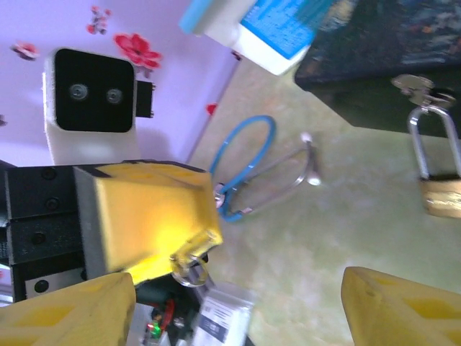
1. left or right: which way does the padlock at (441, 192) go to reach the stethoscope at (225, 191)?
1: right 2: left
2: left
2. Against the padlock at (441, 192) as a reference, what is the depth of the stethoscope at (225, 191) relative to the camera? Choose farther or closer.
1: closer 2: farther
2: farther
